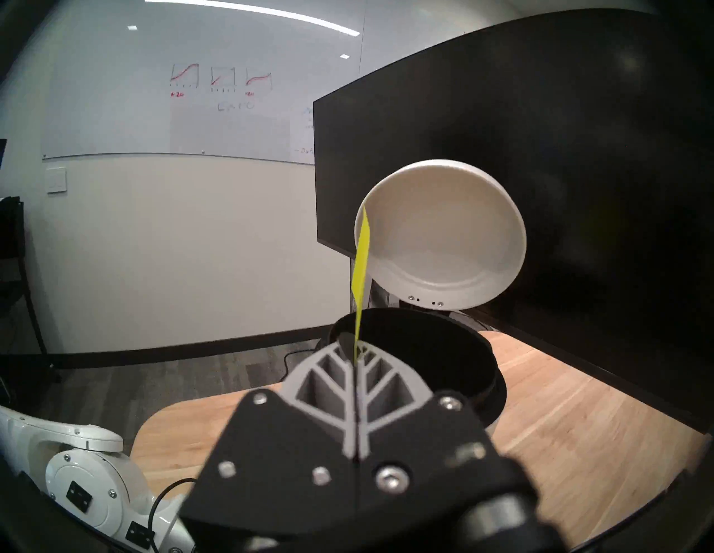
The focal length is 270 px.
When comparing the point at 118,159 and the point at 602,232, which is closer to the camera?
the point at 602,232

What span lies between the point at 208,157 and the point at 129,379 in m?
1.35

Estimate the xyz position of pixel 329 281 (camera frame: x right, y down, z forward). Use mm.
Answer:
(-172, 80, 1985)

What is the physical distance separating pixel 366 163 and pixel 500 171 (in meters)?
0.27

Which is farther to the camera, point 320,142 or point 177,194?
point 177,194

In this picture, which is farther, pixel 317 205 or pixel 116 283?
pixel 116 283

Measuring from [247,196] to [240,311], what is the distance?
739 mm

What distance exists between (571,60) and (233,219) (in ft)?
5.34

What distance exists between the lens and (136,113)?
3.714ft

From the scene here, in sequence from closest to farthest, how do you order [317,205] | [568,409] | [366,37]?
1. [568,409]
2. [317,205]
3. [366,37]

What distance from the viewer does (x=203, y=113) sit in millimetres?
1285

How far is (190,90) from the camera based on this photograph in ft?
3.99

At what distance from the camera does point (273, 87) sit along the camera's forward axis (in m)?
1.40

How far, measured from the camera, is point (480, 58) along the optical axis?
27.6 cm

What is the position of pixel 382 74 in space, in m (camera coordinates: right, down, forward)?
(0.049, -0.326, 0.419)

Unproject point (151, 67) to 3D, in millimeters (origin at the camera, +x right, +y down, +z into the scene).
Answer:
(-1001, -1014, 1082)

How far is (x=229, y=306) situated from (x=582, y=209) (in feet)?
5.94

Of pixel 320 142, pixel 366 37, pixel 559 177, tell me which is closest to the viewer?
pixel 559 177

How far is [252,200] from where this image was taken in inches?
61.43

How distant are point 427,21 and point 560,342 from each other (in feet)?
7.76

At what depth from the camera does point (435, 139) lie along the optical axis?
0.36 metres

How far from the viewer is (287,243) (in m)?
1.75

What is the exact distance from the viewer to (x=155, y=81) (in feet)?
3.67
